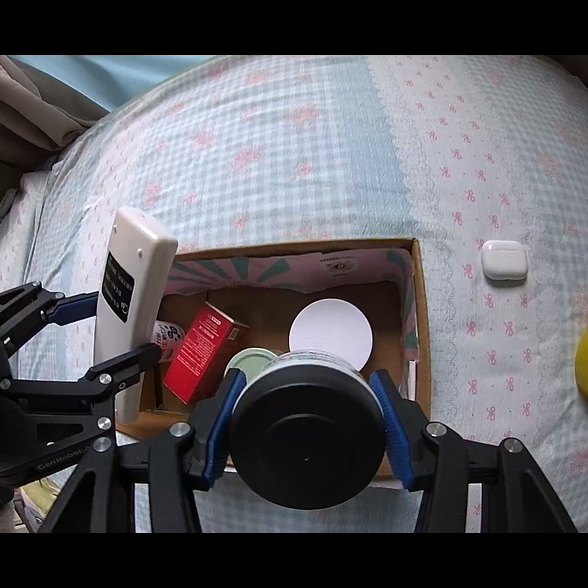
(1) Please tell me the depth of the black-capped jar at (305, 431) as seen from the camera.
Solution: 7.2 cm
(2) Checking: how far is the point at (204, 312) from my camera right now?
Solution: 27.1 cm
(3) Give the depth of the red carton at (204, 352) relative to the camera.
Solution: 26.2 cm
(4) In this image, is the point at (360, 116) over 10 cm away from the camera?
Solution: yep
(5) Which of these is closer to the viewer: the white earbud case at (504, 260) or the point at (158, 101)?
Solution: the white earbud case at (504, 260)
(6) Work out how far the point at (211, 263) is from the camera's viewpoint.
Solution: 23.3 cm
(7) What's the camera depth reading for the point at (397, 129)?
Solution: 29.4 cm
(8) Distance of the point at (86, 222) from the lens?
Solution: 44.0 cm
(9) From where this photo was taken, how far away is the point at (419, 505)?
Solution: 20.7 cm
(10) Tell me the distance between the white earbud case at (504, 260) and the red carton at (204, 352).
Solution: 32.5 cm
